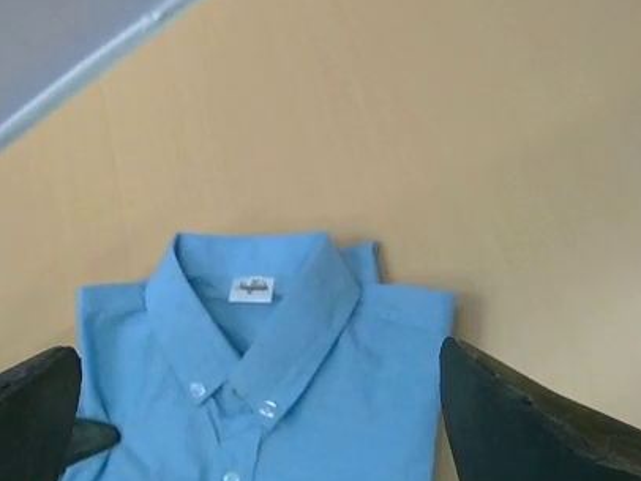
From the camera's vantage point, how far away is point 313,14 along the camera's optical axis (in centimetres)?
53.9

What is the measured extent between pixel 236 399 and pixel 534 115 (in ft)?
0.92

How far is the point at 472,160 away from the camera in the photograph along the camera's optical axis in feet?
1.44

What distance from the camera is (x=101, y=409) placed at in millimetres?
481

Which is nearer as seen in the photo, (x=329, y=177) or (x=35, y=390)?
(x=35, y=390)

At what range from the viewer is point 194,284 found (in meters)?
0.49

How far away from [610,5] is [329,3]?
0.22 metres

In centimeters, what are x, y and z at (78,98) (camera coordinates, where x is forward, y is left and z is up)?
(67.4, 26.5, 15.5)

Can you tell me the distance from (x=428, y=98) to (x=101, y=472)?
1.246 ft

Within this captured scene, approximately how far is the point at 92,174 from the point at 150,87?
0.11 metres

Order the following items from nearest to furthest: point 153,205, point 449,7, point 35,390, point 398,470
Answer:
1. point 35,390
2. point 398,470
3. point 449,7
4. point 153,205

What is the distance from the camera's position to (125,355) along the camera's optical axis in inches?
19.61

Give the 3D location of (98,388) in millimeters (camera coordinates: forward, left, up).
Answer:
(491, 181, -121)

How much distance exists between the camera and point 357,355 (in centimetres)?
41.4

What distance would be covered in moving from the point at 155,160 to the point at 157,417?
0.25 meters

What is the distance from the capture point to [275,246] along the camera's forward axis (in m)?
0.47

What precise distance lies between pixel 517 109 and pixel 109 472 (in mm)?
401

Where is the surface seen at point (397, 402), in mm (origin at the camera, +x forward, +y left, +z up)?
(392, -48, -103)

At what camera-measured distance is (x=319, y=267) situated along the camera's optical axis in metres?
0.43

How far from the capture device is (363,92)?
19.45 inches

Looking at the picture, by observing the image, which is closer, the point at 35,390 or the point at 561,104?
the point at 35,390

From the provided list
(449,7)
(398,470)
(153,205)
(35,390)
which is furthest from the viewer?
(153,205)

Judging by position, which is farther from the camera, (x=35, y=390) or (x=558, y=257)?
(x=558, y=257)
